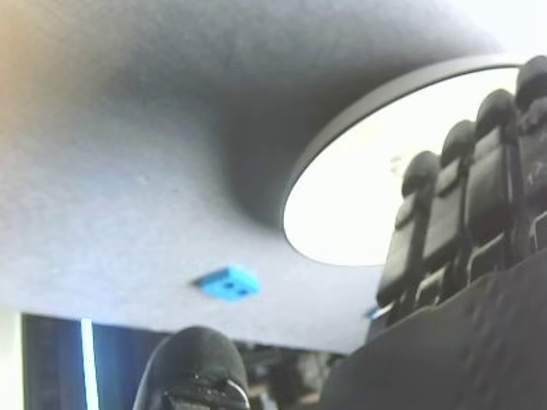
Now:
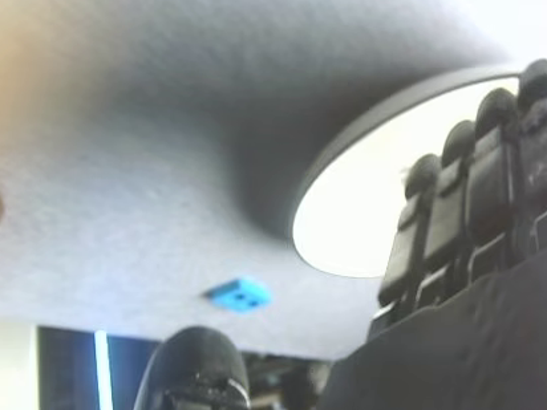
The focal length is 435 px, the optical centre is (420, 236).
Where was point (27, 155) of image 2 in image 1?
[15, 139]
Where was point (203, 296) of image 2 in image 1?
[192, 284]
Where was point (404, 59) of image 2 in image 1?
[396, 47]
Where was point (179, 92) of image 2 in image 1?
[170, 77]
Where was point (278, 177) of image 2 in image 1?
[268, 164]
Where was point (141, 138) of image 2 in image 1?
[131, 123]
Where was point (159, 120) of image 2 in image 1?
[150, 105]
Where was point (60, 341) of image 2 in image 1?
[44, 329]
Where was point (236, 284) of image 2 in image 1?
[226, 272]
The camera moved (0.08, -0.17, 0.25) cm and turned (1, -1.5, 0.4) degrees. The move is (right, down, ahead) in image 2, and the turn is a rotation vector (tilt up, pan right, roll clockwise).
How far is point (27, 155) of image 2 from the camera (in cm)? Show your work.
Same point in image 1: (15, 139)
Lens distortion: too large to triangulate
Depth ≈ 16.0 cm
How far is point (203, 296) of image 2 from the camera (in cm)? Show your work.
Same point in image 1: (192, 284)
Lens distortion: small
Without the rotation = (192, 284) rotated by (-1, 1.5, -0.4) degrees = (206, 293)
Shift in x = 206 - 203 = 3 px, too small to triangulate
Depth ≈ 31.1 cm
